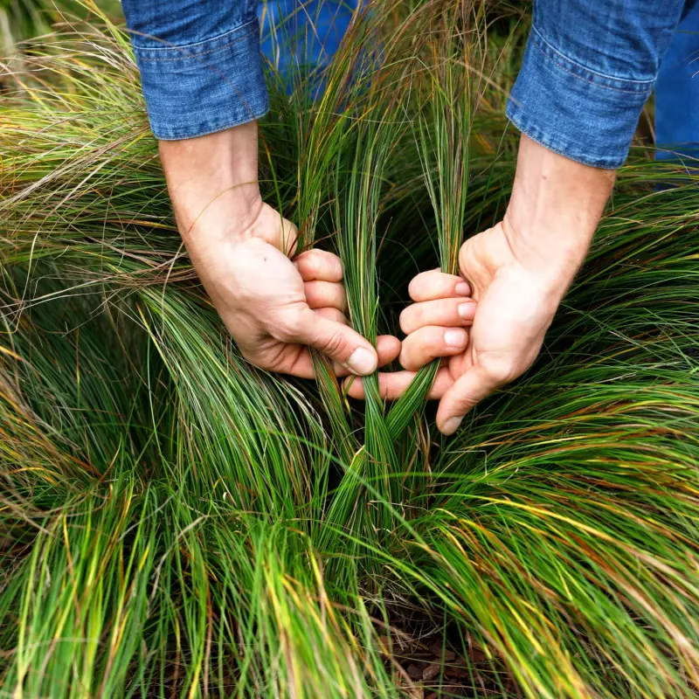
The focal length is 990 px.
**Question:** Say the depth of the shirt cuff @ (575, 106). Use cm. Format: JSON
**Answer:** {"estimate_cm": 87.1}

